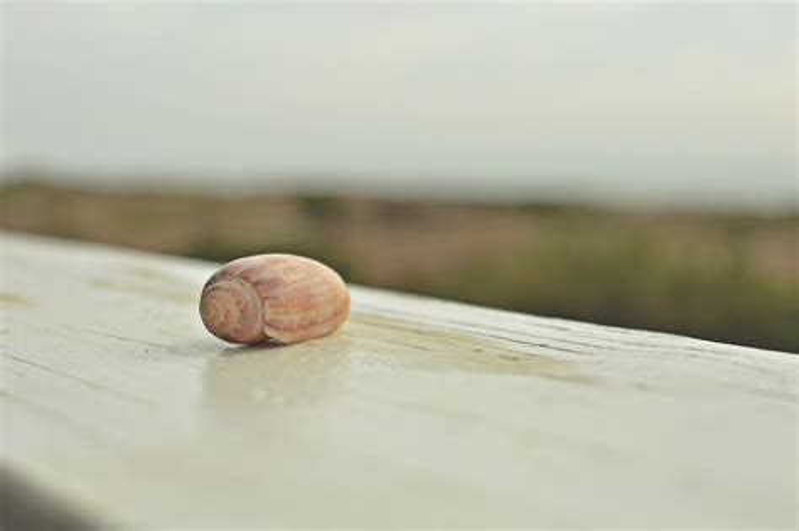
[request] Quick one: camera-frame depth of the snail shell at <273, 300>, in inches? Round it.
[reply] 8
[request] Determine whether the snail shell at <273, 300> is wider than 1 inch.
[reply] No.
